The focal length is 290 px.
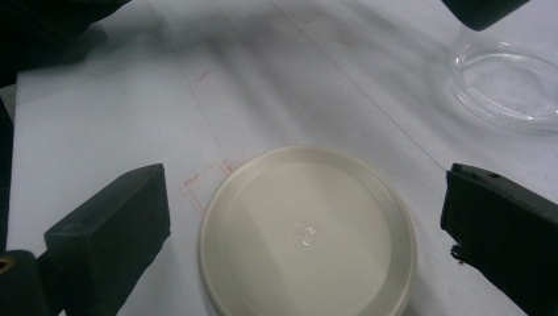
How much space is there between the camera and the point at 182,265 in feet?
0.399

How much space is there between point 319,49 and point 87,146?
0.160 m

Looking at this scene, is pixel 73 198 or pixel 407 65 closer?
pixel 73 198

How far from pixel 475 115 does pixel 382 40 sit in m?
0.083

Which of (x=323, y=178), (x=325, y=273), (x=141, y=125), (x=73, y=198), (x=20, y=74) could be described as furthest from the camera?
(x=20, y=74)

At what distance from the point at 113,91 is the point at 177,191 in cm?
9.6

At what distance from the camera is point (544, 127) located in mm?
151

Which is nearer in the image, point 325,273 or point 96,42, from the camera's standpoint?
point 325,273

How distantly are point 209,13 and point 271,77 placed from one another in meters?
0.099

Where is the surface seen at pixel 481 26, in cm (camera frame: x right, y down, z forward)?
(7.0, -4.5, 9.8)

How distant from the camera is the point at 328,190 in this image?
0.117 meters

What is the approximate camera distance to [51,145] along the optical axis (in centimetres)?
16.4

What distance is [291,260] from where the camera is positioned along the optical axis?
0.333 ft

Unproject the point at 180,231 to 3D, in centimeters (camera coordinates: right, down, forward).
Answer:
(-4.4, 3.3, 13.0)

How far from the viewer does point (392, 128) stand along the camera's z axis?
157mm

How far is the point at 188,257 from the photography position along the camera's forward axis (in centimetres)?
12.3

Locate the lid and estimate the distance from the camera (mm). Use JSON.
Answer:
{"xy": [305, 233], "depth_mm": 107}

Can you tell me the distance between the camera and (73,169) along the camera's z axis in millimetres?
154
